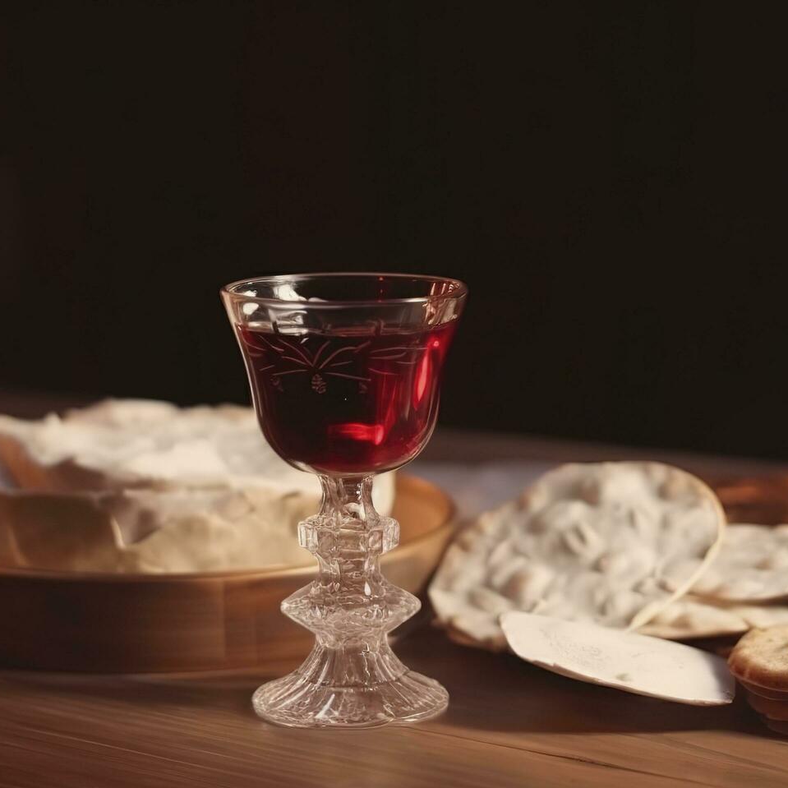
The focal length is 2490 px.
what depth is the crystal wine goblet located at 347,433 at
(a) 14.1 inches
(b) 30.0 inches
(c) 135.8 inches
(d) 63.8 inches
(b)
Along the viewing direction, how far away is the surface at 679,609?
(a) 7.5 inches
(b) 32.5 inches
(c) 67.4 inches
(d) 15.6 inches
(b)
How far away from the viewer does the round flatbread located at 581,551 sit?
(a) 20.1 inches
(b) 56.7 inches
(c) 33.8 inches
(c)
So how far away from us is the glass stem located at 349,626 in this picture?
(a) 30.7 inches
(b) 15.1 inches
(a)
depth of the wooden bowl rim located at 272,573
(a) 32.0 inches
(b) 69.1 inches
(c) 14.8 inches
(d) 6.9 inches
(a)
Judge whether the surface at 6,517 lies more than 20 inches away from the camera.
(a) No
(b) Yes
(b)
